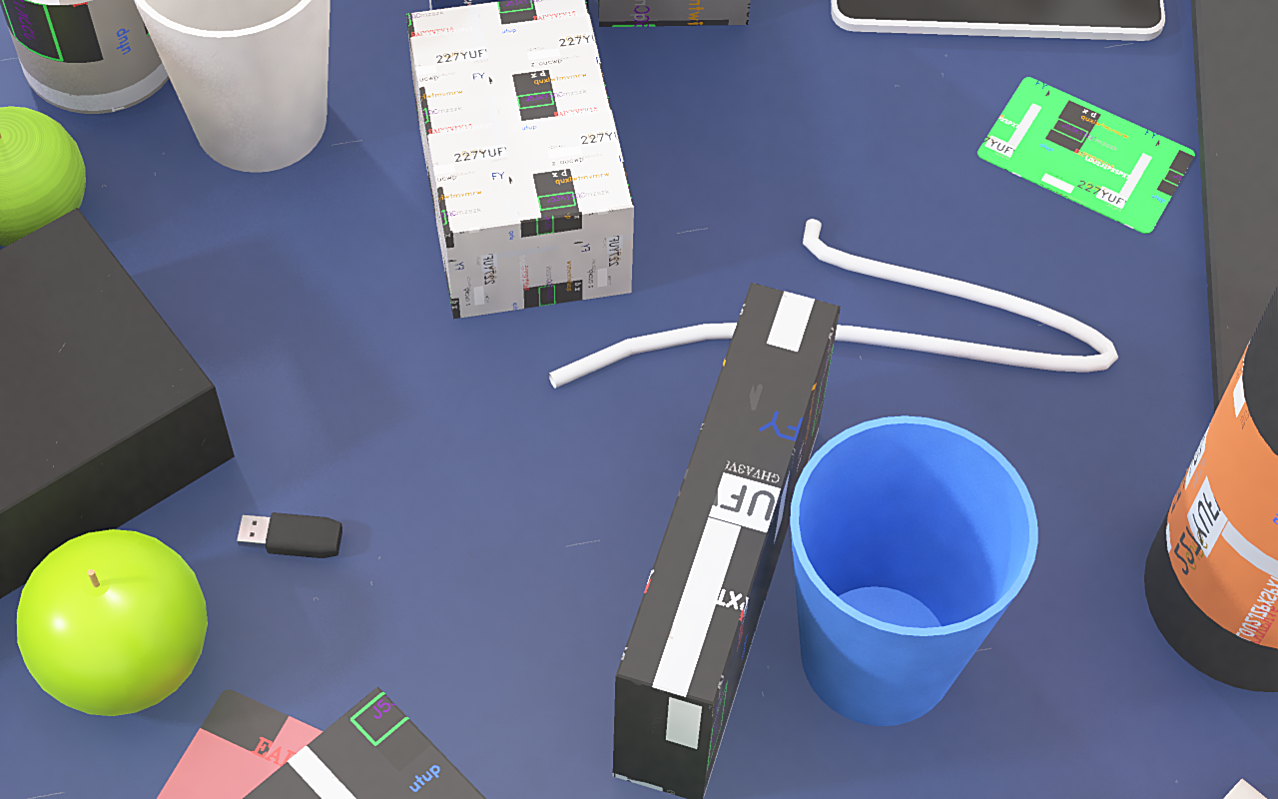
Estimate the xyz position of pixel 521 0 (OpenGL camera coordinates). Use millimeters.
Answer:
(-51, 174, -955)

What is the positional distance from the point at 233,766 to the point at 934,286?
14.18 inches

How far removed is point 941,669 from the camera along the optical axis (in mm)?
795

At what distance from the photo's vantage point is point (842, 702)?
0.84 meters

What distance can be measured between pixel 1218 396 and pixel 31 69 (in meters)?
0.54

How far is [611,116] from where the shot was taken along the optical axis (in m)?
0.92

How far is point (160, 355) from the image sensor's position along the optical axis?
2.844ft

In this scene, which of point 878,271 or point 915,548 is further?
point 878,271

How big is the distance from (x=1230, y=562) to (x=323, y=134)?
17.57 inches

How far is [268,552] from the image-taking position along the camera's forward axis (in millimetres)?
884

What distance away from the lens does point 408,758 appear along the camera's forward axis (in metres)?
0.64

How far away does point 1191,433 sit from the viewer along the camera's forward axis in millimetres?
925

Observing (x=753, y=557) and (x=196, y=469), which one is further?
(x=196, y=469)

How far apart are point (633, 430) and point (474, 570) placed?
92mm

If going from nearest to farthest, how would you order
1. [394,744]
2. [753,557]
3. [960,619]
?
1. [394,744]
2. [753,557]
3. [960,619]

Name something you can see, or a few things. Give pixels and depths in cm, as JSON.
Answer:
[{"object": "plug", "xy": [292, 534], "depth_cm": 88.0}]

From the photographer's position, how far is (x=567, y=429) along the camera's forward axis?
3.018 feet

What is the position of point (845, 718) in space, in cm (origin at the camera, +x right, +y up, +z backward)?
(8.0, -12.4, -85.6)
